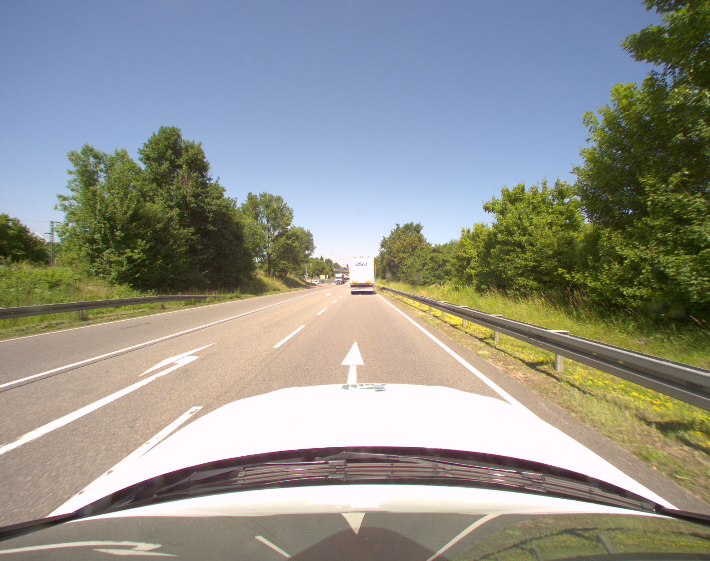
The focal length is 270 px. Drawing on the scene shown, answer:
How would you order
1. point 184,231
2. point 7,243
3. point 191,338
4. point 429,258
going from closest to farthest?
point 191,338 < point 184,231 < point 429,258 < point 7,243

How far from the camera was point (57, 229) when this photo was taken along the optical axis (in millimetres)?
25488

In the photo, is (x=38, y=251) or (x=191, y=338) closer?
(x=191, y=338)

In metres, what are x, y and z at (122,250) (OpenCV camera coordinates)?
(-13.77, -1.76, 16.45)

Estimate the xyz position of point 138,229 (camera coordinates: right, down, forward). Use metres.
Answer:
(-13.73, -3.17, 17.63)

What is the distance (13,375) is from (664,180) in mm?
12996

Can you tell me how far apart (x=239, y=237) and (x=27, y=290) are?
1893 centimetres

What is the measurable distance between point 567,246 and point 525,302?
98.7 inches

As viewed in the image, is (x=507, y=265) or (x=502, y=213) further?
(x=502, y=213)

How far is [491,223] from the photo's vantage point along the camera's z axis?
1478 cm

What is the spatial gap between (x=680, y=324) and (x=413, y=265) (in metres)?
30.3

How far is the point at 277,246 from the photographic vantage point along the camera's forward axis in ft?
149

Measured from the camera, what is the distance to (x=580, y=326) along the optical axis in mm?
6939

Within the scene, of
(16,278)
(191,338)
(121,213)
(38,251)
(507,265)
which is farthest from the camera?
(38,251)

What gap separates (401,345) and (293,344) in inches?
100

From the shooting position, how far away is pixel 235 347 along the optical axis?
639cm

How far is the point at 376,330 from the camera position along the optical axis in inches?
326

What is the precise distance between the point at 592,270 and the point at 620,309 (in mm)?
1261

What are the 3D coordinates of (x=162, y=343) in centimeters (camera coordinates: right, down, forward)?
(-478, 153, 689)

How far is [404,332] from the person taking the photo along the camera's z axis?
25.6 ft

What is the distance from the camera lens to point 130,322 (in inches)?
409

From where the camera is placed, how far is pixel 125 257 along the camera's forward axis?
648 inches

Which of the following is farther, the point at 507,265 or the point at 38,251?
the point at 38,251
